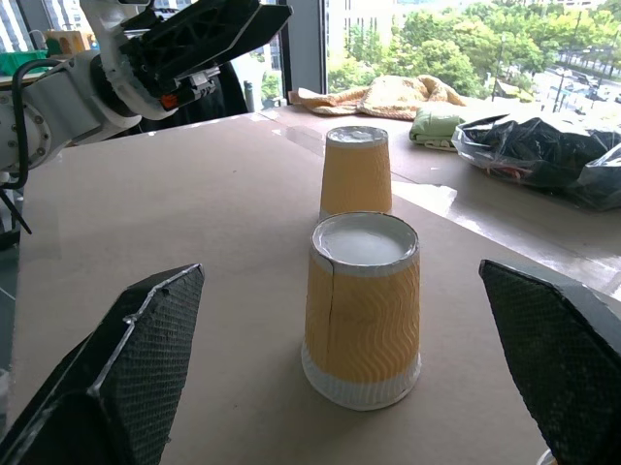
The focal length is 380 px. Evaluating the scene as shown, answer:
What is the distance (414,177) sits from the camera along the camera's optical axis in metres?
0.447

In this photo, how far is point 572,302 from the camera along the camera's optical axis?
0.226 feet

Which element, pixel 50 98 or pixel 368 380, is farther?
pixel 50 98

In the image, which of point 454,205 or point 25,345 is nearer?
point 25,345

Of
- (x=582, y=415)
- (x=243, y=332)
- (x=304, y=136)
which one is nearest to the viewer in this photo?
(x=582, y=415)

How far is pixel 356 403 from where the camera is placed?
0.189 metres

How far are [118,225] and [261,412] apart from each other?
27.4 centimetres

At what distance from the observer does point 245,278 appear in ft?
0.968

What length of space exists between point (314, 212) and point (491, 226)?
0.162 metres

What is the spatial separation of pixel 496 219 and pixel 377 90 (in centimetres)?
45.6

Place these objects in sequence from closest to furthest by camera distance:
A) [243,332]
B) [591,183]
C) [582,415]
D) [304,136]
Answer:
[582,415]
[243,332]
[591,183]
[304,136]

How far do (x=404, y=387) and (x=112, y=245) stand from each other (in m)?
0.283

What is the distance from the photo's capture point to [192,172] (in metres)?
0.505

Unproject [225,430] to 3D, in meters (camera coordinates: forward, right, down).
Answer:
(0.185, -0.038, 0.095)

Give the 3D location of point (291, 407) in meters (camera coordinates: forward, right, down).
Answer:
(0.193, -0.007, 0.087)

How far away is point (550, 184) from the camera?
1.252 ft

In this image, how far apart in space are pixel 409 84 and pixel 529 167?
1.384 feet

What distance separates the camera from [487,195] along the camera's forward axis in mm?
393

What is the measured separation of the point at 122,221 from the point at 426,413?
13.27 inches

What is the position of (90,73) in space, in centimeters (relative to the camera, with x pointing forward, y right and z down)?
(27.0, -15.1, -11.4)

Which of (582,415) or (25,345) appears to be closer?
(582,415)

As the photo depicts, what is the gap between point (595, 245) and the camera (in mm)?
305

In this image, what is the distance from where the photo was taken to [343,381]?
194mm
